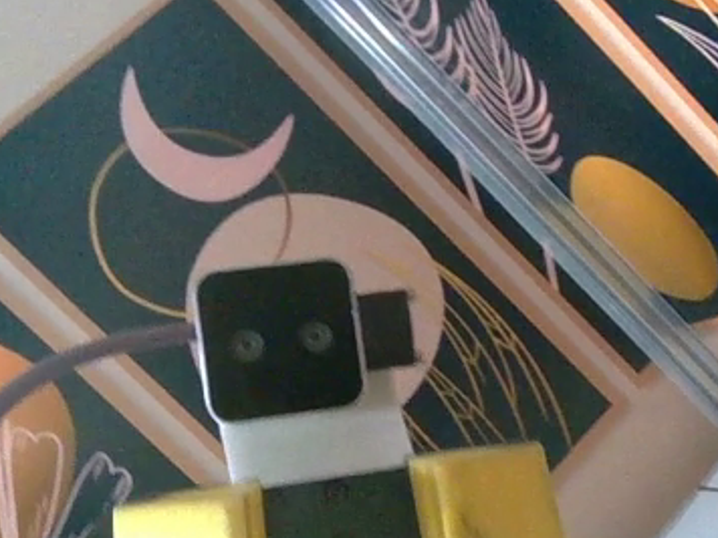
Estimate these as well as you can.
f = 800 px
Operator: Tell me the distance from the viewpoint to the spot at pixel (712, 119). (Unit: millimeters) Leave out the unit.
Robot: 566
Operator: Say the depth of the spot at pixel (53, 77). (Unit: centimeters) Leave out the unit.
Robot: 82.6
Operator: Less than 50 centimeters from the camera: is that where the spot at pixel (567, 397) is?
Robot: no
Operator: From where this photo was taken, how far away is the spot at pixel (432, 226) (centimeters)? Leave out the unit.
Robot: 83.6
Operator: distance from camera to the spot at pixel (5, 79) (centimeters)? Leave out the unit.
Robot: 82.0
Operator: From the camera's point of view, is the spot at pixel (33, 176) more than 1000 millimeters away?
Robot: no
